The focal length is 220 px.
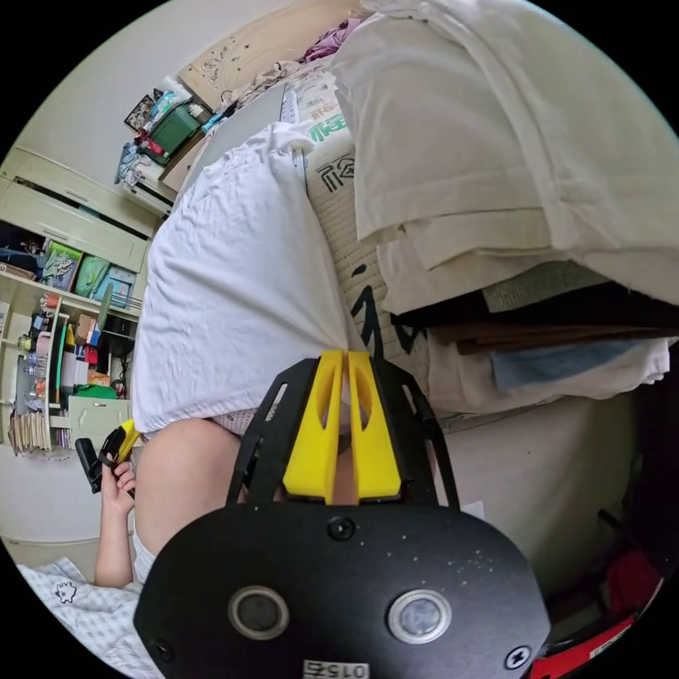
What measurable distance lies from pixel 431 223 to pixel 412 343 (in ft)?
0.426

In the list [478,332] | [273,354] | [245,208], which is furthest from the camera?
[245,208]

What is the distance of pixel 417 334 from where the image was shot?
0.718 ft

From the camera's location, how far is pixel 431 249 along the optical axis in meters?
0.122

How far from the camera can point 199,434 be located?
0.279m

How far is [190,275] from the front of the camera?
41.8 centimetres

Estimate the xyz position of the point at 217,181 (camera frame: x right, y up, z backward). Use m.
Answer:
(-0.362, 0.476, -0.513)

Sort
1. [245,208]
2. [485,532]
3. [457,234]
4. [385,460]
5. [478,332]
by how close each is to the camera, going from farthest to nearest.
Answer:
[245,208]
[478,332]
[457,234]
[385,460]
[485,532]

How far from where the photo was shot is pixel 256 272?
0.317 meters

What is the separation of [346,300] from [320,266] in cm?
6.0

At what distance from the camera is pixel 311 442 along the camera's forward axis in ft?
0.227

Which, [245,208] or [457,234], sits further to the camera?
[245,208]

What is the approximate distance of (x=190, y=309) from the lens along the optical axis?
381 mm

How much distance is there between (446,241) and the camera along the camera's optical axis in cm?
11.1

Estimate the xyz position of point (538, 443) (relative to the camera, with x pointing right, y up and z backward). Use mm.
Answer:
(668, -334, -505)

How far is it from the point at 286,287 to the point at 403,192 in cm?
19.9

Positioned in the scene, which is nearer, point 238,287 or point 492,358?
point 492,358

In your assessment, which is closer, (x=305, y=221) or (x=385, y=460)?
(x=385, y=460)

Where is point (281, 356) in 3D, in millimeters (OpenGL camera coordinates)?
(-70, -20, -263)

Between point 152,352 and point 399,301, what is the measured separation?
56.9 cm

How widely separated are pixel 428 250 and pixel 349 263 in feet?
0.528

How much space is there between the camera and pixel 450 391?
19.9cm

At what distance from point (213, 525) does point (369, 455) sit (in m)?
0.051
